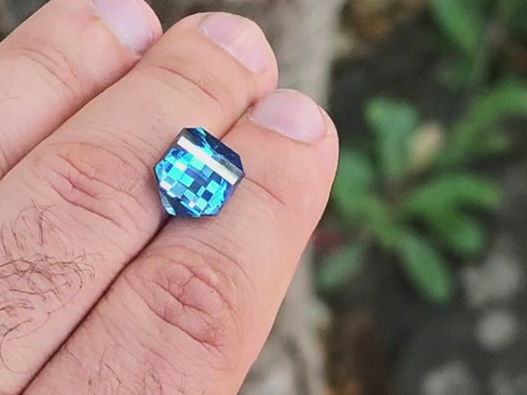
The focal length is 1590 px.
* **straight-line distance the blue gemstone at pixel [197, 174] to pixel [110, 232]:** 0.6in
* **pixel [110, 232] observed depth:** 9.5in
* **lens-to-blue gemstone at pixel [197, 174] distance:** 9.5in
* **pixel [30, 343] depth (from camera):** 9.1in
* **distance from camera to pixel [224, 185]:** 9.5in
